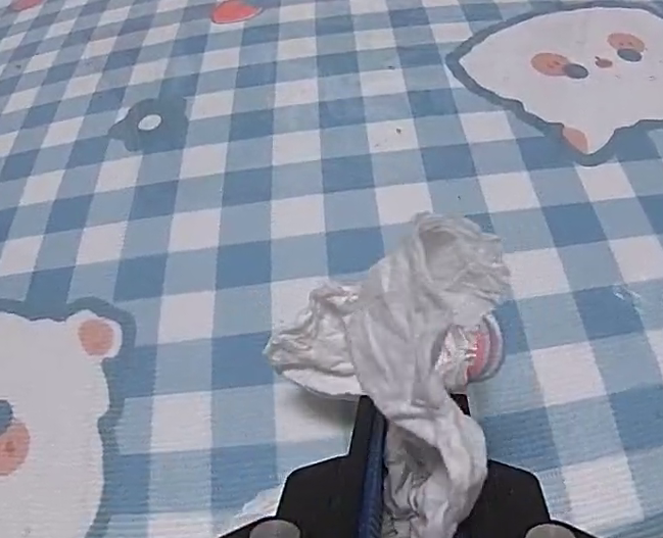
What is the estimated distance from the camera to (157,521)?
0.413 feet

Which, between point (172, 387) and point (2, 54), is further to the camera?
point (2, 54)

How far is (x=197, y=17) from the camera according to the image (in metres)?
0.259

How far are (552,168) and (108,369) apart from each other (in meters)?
0.135

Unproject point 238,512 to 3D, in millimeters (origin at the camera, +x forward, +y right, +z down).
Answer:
(125, -21, 51)

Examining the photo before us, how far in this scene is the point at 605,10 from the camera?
23.2 cm

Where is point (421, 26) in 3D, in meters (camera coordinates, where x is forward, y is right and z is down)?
(0.233, 0.033, -0.095)

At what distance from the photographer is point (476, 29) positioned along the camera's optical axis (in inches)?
8.98

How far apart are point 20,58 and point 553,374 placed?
0.266 metres

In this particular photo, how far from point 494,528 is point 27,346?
133 millimetres

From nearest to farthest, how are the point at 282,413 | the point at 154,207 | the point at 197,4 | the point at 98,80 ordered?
the point at 282,413 → the point at 154,207 → the point at 98,80 → the point at 197,4

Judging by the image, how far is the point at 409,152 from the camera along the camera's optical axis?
0.187m

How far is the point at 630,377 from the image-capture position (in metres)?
0.132

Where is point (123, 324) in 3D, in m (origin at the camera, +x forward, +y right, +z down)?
(0.160, -0.055, 0.014)

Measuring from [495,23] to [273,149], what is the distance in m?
0.107

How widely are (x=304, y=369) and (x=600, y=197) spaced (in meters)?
0.100

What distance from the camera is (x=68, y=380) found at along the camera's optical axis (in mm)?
151

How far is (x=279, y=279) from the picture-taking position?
0.162 metres

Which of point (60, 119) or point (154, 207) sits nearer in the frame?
point (154, 207)

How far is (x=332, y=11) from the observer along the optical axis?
24.7 centimetres

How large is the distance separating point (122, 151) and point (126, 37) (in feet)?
0.273

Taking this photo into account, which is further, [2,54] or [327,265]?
[2,54]

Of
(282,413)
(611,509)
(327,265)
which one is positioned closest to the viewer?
(611,509)
